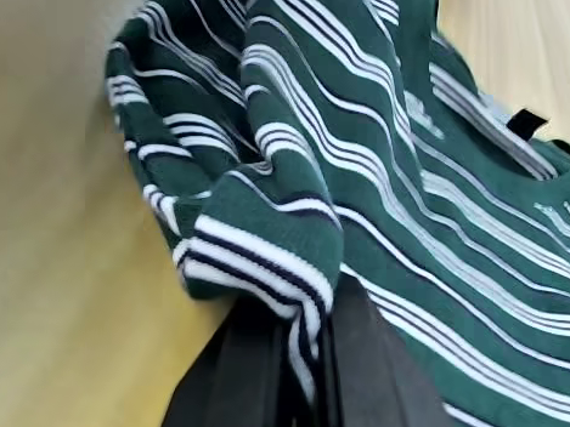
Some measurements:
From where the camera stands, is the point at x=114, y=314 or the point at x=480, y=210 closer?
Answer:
the point at x=114, y=314
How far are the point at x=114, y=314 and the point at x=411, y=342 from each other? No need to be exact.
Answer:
9 cm
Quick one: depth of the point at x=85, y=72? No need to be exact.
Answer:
13 cm
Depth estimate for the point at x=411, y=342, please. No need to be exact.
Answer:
11 cm
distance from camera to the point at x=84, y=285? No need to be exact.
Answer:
10 cm
